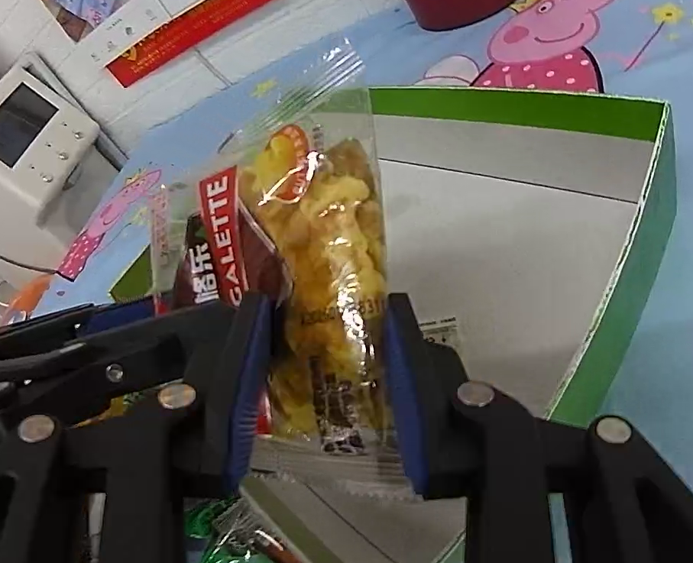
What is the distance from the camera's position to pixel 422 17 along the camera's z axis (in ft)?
1.41

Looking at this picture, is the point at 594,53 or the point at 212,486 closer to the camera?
the point at 212,486

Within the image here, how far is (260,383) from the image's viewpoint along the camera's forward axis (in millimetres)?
101

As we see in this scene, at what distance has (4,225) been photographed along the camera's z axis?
705mm

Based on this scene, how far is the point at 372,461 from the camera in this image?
10.9 centimetres

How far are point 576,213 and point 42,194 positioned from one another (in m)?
0.75

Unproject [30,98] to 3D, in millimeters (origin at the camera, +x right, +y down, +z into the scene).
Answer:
(-570, -302, 658)

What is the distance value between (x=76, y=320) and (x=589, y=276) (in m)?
0.22

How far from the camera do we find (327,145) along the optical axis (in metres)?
0.12

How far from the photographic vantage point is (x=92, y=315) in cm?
16.3

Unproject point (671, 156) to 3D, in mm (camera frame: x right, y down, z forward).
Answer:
(135, -44, 155)

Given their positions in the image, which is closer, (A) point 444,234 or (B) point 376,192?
(B) point 376,192

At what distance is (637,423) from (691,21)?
28.7 cm

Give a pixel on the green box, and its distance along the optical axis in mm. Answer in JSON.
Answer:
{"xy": [657, 196], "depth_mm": 147}

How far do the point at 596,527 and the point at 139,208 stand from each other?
601 mm

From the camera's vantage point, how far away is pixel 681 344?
16.0cm

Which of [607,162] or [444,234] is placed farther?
[444,234]

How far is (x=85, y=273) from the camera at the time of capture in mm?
529
